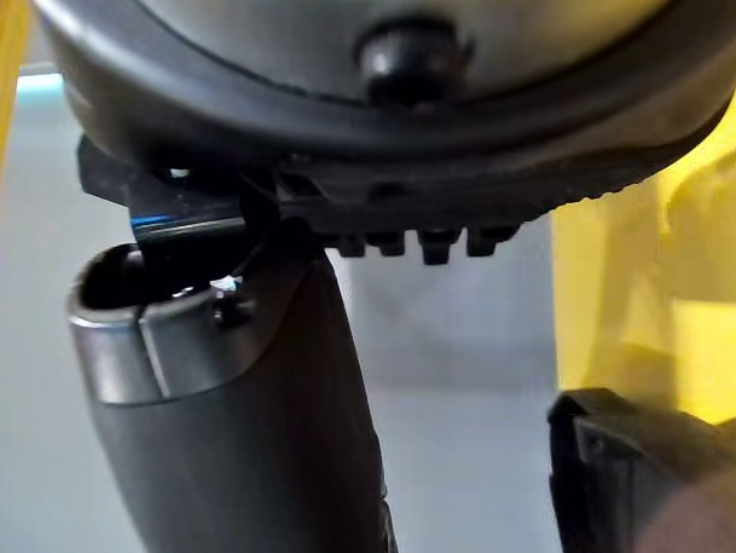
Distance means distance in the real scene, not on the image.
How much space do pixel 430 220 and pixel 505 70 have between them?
3.7 centimetres

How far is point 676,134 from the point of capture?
6.9 cm

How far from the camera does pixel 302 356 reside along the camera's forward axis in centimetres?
6.4

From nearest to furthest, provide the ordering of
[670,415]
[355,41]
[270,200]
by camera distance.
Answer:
[355,41], [270,200], [670,415]

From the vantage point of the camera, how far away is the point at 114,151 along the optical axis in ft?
0.22

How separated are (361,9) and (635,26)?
0.132 ft

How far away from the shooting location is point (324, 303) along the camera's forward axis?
76 mm

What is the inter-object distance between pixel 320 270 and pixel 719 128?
0.15 metres

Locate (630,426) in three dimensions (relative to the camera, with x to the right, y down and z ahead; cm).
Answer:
(9.0, 5.1, 12.2)

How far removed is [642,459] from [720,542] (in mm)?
27

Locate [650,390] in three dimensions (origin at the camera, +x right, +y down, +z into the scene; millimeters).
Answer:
(117, 47, 148)

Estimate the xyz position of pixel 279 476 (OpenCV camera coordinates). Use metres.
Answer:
(-0.014, 0.032, 0.058)

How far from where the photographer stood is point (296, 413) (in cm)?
6.0

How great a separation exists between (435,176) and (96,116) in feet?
0.19

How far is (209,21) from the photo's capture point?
0.05 metres

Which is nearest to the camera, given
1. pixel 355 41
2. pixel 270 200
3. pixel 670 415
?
pixel 355 41

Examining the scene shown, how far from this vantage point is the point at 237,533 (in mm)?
60

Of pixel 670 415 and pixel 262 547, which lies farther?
pixel 670 415

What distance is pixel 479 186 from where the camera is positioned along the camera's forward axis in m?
0.08

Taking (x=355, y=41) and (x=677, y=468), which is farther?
(x=677, y=468)

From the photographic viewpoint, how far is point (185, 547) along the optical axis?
0.06 m

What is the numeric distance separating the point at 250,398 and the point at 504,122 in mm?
59

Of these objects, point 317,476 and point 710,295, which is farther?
point 710,295
